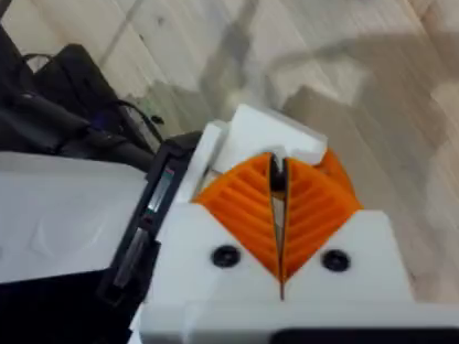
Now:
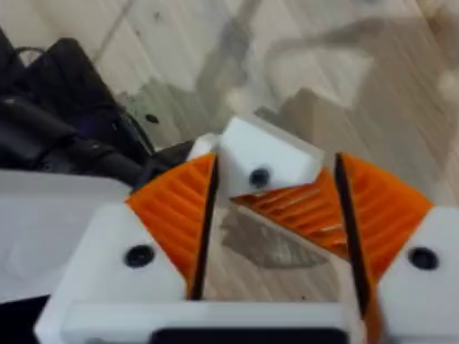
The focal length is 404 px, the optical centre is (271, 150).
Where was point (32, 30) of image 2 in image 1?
[39, 37]
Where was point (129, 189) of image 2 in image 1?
[145, 174]
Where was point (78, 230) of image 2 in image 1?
[95, 213]
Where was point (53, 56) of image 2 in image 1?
[60, 62]
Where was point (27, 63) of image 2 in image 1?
[35, 69]
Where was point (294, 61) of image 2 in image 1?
[293, 60]
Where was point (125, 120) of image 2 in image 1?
[131, 120]
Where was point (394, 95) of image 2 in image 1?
[390, 90]
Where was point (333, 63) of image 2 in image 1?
[331, 61]
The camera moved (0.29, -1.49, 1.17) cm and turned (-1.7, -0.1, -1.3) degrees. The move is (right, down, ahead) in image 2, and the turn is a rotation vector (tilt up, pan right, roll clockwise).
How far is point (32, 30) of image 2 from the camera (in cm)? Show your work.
In image 1: (39, 37)
Lens distortion: small
Corrected for the turn = (39, 37) rotated by (1.7, 0.1, 1.3) degrees = (41, 19)
Shift in y = 19 - 30 = -11 px
Pixels from centre = 19 - 150 = -131 px
Depth = (focal length · move down - pixels from centre · move ahead) / shift = (404 · (-1.49) - (-131) · 1.17) / (-11) = (-601.96 - (-153.27)) / (-11) = -448.69 / (-11) = 40.8 cm
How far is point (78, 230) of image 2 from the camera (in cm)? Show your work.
In image 1: (95, 213)
Lens distortion: small
Corrected for the turn = (95, 213) rotated by (1.7, 0.1, 1.3) degrees = (95, 197)
Shift in y = 197 - 230 = -33 px
Pixels from centre = 197 - 150 = 47 px
Depth = (focal length · move down - pixels from centre · move ahead) / shift = (404 · (-1.49) - 47 · 1.17) / (-33) = (-601.96 - 54.99) / (-33) = -656.95 / (-33) = 19.9 cm
